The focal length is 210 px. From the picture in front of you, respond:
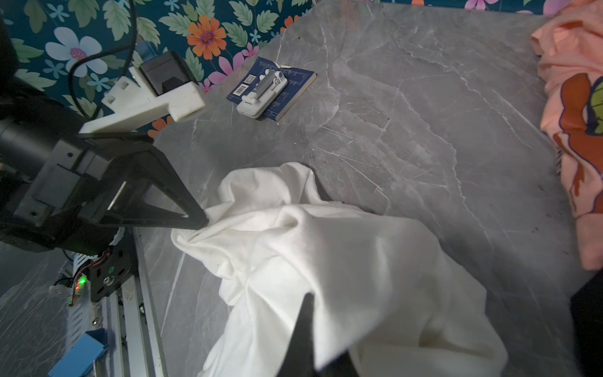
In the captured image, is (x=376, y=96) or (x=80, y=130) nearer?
(x=80, y=130)

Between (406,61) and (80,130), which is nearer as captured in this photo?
(80,130)

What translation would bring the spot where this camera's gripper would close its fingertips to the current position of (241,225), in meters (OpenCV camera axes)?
(-0.075, -0.008, 0.123)

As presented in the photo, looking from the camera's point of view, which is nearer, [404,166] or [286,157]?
[404,166]

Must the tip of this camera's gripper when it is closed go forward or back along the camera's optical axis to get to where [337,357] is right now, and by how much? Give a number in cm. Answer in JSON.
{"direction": "back", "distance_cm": 3.5}

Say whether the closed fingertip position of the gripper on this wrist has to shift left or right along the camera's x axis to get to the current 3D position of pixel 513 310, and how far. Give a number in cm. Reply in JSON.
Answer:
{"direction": "right", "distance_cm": 16.9}

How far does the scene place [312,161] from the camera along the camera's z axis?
33.2 centimetres

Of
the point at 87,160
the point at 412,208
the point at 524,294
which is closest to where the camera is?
the point at 87,160

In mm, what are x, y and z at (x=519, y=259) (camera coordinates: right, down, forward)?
(189, 68, 194)

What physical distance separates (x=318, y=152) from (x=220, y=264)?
0.662ft

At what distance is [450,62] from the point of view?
34.6cm

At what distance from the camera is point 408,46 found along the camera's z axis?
40.2 centimetres

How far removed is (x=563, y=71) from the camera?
0.218 m

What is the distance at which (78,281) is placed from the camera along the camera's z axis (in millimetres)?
334

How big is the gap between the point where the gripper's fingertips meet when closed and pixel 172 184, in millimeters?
174

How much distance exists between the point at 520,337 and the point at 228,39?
0.796 metres

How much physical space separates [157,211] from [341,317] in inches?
8.30

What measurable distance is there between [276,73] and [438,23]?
1.080 feet

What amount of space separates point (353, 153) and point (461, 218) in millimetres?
153

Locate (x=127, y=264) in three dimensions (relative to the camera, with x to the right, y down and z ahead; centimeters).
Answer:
(-29.4, 12.2, 32.8)

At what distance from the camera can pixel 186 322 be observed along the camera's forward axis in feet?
0.869

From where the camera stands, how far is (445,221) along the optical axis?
230 millimetres

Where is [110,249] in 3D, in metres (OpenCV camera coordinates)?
(-0.345, 0.106, 0.353)

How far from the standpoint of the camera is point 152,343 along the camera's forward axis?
264 millimetres

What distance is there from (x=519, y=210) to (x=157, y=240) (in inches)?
19.50

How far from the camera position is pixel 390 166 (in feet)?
0.934

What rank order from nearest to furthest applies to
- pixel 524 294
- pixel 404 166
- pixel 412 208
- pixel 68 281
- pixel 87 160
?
pixel 87 160
pixel 524 294
pixel 412 208
pixel 404 166
pixel 68 281
